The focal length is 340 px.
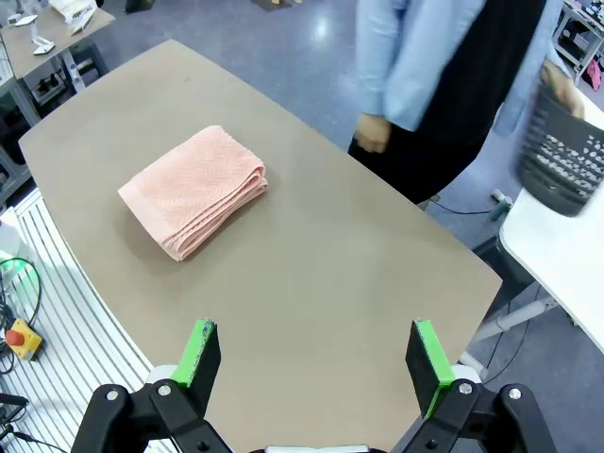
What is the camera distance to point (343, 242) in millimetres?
656

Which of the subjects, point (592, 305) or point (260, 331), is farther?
point (592, 305)

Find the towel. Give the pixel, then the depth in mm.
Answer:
[195,189], 628 mm

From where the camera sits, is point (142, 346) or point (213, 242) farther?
point (213, 242)

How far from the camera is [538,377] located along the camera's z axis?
4.381 ft

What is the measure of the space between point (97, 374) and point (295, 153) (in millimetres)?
680

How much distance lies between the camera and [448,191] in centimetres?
183.2

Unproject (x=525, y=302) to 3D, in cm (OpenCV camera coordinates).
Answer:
(115.1, 36.3, 148.9)

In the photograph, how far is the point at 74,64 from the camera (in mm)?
1323

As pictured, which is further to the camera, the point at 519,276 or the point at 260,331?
the point at 519,276

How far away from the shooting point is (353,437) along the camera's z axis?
1.616 ft

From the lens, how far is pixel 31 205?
0.806 m

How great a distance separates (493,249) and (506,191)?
88.0 centimetres

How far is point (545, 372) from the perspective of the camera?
53.00 inches

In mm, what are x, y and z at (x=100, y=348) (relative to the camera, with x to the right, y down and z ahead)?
(-465, 266, 656)

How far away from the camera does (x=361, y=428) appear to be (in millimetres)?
501

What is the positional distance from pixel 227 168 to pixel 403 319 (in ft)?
1.432

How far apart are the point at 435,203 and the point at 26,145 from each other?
185.5 centimetres
